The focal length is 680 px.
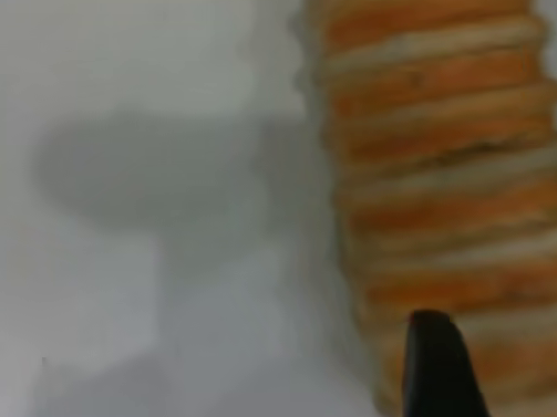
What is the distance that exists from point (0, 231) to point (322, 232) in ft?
0.30

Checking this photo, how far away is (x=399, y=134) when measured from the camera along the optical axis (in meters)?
0.17

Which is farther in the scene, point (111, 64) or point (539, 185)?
point (111, 64)

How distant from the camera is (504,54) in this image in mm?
169

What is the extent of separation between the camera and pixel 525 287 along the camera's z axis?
6.41 inches

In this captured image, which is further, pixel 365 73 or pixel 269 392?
pixel 269 392

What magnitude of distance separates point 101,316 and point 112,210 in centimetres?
3.0

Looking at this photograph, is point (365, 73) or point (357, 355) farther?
point (357, 355)

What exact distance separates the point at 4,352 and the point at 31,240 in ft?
0.10

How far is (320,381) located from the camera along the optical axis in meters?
0.20

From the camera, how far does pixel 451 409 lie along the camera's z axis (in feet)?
0.30

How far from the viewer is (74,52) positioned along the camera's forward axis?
19.4 cm

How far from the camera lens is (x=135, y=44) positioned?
19.6cm

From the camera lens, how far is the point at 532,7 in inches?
6.87

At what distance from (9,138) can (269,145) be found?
72 millimetres

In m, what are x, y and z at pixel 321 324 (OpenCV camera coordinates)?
(0.013, 0.034, 0.200)

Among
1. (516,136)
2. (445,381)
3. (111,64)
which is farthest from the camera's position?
(111,64)

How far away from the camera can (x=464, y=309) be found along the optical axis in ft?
0.53

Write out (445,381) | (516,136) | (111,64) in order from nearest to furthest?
(445,381), (516,136), (111,64)

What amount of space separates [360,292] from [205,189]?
5.6 cm

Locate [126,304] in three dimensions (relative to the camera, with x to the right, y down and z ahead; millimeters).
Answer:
(-43, 27, 194)

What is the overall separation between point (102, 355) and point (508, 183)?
0.392 feet

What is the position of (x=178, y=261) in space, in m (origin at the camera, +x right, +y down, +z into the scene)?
(-0.029, 0.015, 0.196)
